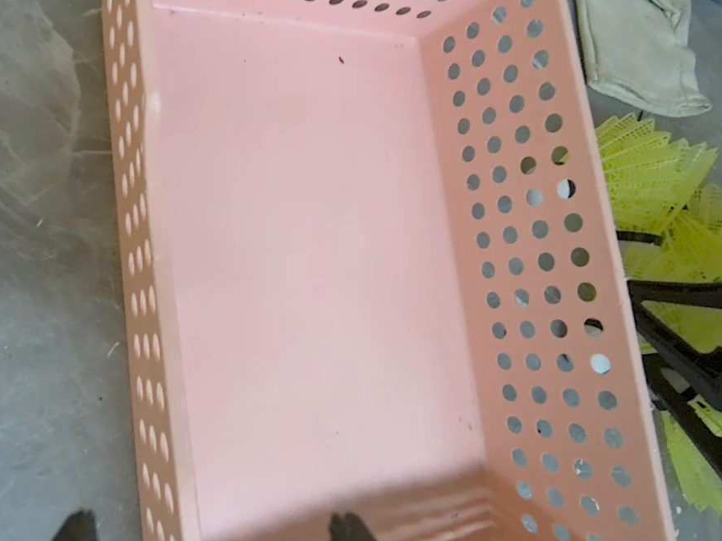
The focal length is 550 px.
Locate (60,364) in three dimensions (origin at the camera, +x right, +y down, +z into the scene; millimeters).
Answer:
(-119, 36, 199)

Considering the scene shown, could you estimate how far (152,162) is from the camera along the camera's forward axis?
0.151 metres

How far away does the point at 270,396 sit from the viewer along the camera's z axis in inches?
10.10

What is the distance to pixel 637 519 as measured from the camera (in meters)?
0.283

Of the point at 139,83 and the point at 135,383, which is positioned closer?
the point at 139,83

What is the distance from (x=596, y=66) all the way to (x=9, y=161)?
0.401m

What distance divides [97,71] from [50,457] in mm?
155

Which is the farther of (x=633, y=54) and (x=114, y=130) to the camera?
(x=633, y=54)

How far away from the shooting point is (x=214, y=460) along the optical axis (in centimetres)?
23.6

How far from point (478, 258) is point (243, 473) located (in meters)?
0.166

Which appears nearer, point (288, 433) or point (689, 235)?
point (288, 433)

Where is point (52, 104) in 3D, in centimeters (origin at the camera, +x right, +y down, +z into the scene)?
(-12.9, -6.6, 20.5)

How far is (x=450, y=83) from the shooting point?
329 millimetres

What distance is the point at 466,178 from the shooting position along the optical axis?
12.93 inches

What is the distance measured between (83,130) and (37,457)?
127mm

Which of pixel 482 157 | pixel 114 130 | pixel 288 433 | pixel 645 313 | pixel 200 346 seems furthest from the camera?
pixel 645 313

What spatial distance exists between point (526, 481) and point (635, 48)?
1.064ft

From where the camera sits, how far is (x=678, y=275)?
1.388ft

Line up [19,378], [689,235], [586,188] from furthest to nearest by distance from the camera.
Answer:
[689,235]
[586,188]
[19,378]

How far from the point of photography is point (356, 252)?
11.65 inches

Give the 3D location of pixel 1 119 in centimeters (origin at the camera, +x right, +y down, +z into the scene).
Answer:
(-14.5, -5.8, 19.2)

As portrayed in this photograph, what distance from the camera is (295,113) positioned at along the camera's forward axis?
0.281 m

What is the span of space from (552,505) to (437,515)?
0.053 m
